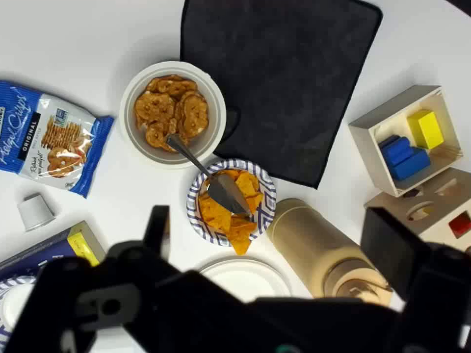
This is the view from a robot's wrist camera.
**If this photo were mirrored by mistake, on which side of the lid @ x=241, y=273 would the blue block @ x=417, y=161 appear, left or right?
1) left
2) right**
1

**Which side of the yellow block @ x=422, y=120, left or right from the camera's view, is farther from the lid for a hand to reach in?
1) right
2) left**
1

